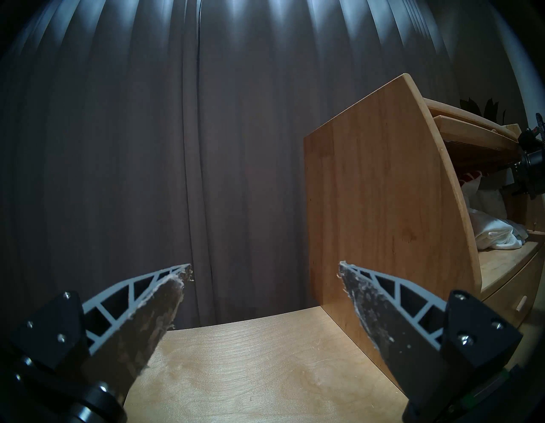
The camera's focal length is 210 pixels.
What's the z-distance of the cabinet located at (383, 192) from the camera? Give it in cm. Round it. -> 25 centimetres.
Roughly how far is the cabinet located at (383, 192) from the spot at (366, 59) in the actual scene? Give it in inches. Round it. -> I get 50 inches.
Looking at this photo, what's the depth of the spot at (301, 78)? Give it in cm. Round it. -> Approximately 102 centimetres.
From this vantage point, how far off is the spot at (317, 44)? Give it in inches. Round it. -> Roughly 41 inches from the viewpoint.
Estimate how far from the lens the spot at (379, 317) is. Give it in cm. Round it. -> The camera is 7 centimetres from the spot at (379, 317).
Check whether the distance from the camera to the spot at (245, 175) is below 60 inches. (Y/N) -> Y.
